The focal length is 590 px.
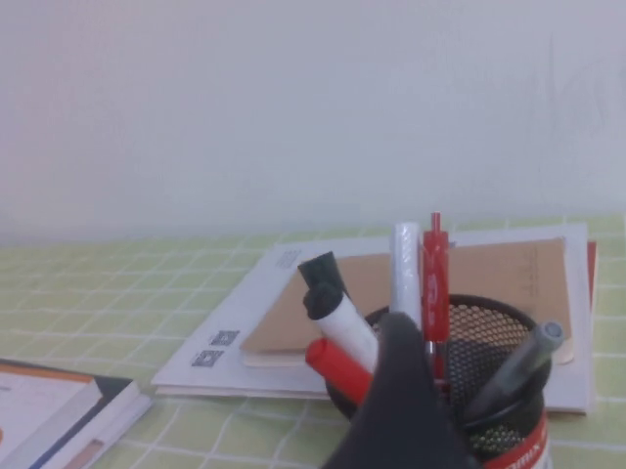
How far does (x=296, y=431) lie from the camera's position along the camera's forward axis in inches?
14.93

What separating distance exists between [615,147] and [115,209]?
0.589 meters

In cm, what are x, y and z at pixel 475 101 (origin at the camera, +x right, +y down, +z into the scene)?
(15.4, -12.7, 53.7)

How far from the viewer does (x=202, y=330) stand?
481mm

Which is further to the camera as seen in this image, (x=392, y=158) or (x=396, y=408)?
(x=392, y=158)

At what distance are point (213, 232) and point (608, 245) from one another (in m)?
0.443

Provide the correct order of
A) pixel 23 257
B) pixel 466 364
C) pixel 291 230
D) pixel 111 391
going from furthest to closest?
pixel 23 257 → pixel 291 230 → pixel 111 391 → pixel 466 364

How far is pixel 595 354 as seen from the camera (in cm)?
36.6

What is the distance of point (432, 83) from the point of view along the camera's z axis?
54.4 centimetres

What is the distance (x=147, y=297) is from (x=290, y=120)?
0.784 ft

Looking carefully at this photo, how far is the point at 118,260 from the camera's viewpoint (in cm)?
75.0

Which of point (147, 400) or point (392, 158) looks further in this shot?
point (392, 158)

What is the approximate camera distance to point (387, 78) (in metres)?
0.558

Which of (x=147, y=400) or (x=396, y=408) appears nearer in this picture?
(x=396, y=408)

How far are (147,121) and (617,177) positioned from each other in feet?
1.631

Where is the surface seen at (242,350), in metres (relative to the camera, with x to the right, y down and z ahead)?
(-0.044, 0.076, 0.413)

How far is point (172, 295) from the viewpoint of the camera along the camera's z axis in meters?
0.607

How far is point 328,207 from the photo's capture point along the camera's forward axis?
0.655 meters

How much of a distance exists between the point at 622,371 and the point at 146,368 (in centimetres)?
34.6

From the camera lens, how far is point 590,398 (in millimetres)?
320

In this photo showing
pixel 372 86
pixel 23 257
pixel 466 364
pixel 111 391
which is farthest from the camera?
pixel 23 257

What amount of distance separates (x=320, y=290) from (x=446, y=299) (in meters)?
0.077

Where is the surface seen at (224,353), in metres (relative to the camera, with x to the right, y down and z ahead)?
(-0.060, 0.083, 0.439)
